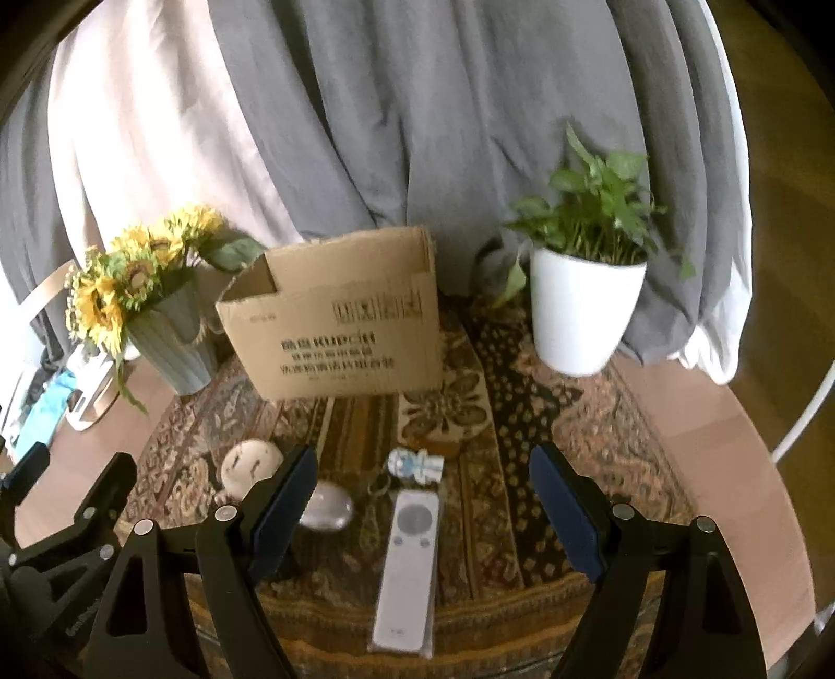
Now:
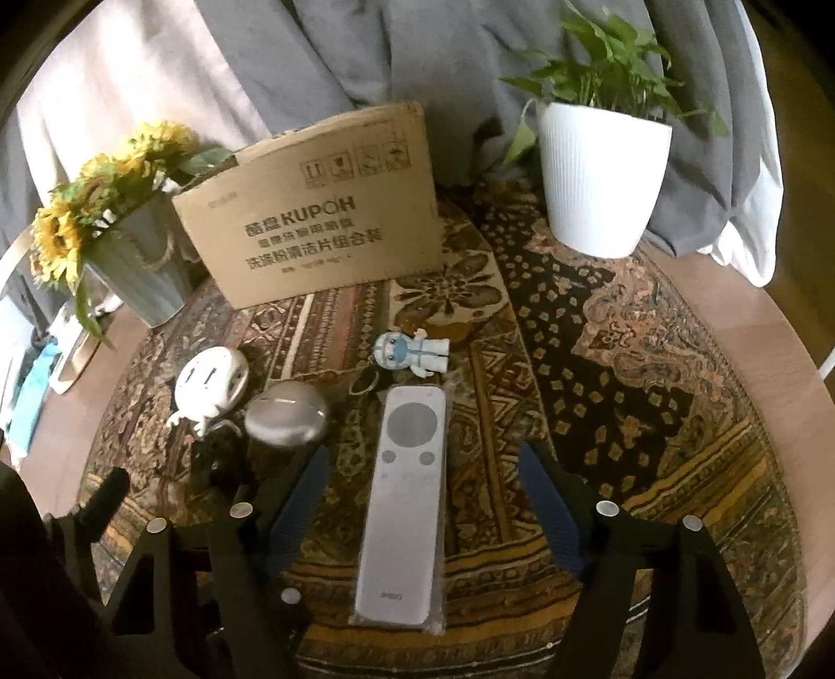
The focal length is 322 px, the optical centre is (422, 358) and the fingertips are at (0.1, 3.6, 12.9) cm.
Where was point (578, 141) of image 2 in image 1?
[562, 287]
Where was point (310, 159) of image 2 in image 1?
[341, 301]
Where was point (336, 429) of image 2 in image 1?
[358, 518]
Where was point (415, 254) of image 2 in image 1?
[420, 378]
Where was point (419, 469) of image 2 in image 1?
[419, 550]
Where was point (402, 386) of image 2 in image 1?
[408, 490]
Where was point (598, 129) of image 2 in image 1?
[580, 277]
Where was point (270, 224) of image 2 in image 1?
[303, 343]
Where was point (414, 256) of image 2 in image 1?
[419, 380]
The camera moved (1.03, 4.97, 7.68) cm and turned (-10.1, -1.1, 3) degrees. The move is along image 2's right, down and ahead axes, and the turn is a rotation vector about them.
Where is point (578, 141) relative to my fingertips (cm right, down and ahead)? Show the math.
Same point in image 1: (562, 287)
Lens distortion: too large to triangulate
Depth ~ 19.8 cm
Right of the camera ~ 12.9 cm
Down from the camera ~ -17.9 cm
Offset = (right, down, depth) - fingertips = (12.9, -17.9, 19.8) - (0.1, 3.6, 12.9) = (12.8, -21.5, 6.9) cm
Between the fingers? no
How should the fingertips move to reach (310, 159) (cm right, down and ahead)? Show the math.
Same point in image 1: (341, 301)
Lens distortion: too large to triangulate
Depth ~ 19.4 cm
Right of the camera ~ -8.3 cm
Down from the camera ~ -14.7 cm
Offset = (right, down, depth) - fingertips = (-8.3, -14.7, 19.4) - (0.1, 3.6, 12.9) = (-8.4, -18.3, 6.5) cm
Between the fingers? no
